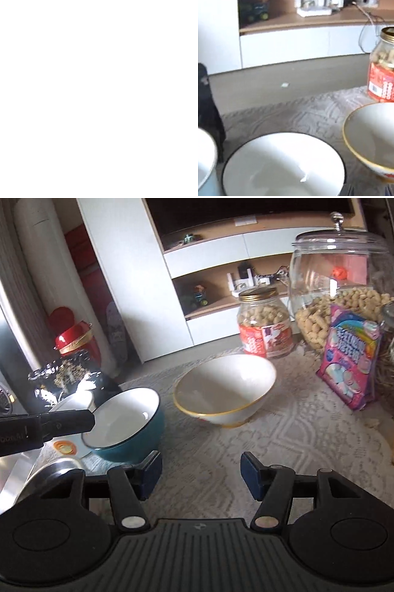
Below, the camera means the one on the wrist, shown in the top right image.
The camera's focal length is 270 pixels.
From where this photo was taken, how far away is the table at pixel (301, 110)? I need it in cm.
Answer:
53.1 centimetres
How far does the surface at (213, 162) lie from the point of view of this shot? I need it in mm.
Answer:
297 millimetres
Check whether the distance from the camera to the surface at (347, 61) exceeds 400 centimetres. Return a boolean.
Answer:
false
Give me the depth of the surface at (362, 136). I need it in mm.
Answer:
383 millimetres
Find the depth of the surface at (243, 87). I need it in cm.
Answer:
153.0 centimetres
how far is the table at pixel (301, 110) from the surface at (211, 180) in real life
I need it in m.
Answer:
0.276 metres
